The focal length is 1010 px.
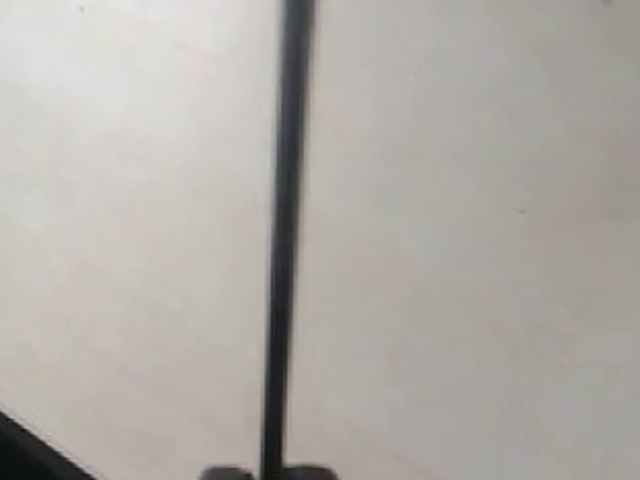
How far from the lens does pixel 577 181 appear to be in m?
0.184

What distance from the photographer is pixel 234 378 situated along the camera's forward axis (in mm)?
211

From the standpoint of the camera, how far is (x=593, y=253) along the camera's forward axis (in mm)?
182

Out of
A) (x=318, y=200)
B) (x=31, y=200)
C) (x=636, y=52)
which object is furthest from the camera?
(x=31, y=200)

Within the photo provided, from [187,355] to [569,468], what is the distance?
0.082 metres

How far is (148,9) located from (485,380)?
0.351 ft

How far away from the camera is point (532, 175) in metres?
0.187

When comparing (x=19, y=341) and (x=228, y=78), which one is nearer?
(x=228, y=78)

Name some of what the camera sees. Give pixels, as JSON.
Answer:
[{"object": "skewer", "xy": [288, 193]}]

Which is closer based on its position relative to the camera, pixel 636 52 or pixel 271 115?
pixel 636 52

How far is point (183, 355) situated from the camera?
0.708ft

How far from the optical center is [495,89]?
190mm

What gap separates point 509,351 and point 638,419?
0.98 inches

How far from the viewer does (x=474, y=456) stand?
190 mm

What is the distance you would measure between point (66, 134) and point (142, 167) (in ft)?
0.073

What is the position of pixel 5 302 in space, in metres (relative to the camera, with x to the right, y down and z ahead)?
(-0.075, 0.015, 0.236)

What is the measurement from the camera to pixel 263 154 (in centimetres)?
20.9

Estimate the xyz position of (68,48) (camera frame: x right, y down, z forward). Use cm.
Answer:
(-5.7, -4.4, 23.0)
